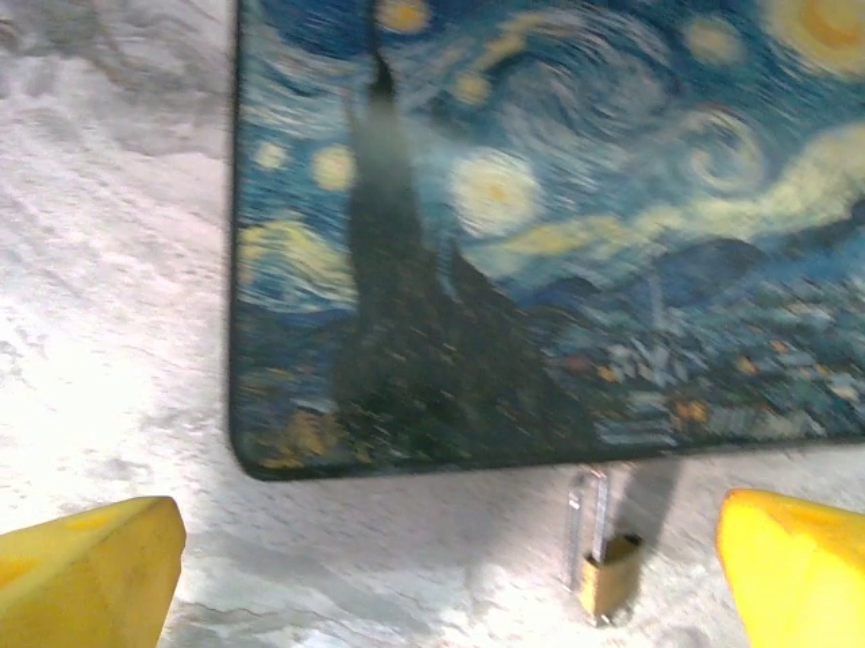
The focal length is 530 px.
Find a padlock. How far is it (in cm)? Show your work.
Pixel: (602, 574)
Opposite edges: (566, 545), (641, 550)
Size in pixels = √((641 − 566)² + (550 − 545)²) = 75 px
Real size ≈ 3.4 cm
Depth = focal length × real size ÷ size in pixels = 530 × 3.4 ÷ 75 = 24.0 cm
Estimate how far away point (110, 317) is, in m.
0.245
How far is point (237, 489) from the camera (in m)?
0.237
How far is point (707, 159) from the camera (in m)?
0.185
